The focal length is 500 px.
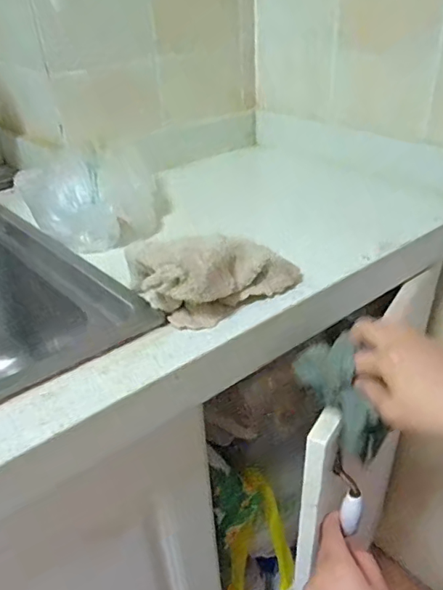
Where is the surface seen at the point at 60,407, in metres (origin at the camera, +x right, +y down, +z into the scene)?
(-0.107, 0.076, 0.334)

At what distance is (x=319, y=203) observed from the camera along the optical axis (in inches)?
27.46

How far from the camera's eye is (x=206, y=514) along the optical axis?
1.711ft

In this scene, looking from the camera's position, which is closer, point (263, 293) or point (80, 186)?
point (263, 293)

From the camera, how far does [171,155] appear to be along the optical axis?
28.96 inches

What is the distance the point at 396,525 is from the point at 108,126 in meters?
0.860

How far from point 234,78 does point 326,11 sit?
0.531 ft

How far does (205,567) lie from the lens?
0.563 meters

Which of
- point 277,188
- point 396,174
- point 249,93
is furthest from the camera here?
point 249,93

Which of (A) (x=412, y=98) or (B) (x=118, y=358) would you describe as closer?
(B) (x=118, y=358)

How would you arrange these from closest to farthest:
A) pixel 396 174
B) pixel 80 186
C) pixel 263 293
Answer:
pixel 263 293 → pixel 80 186 → pixel 396 174

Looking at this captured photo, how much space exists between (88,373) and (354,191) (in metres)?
0.456

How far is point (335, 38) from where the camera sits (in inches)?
27.64

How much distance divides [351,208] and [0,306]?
0.468 metres

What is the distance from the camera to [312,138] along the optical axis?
0.708m

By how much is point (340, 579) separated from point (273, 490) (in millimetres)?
269

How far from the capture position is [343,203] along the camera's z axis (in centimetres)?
68.6

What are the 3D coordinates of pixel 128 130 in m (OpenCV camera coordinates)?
(-0.122, -0.213, 0.722)

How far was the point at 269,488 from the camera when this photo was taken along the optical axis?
25.05 inches

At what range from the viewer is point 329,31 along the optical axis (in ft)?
2.313

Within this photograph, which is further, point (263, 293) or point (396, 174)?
point (396, 174)

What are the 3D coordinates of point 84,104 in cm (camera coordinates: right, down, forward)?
(-16.9, -23.2, 68.5)

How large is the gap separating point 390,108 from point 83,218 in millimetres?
421
